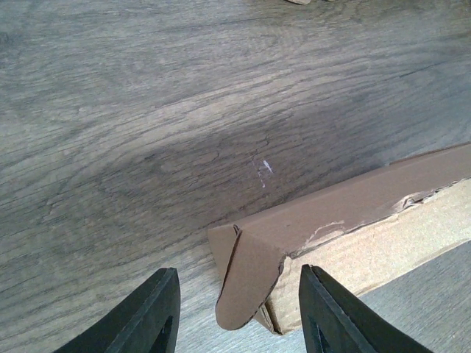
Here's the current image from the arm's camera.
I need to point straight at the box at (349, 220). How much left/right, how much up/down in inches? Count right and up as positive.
[1.5, 0.6]
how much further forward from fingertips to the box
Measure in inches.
0.6
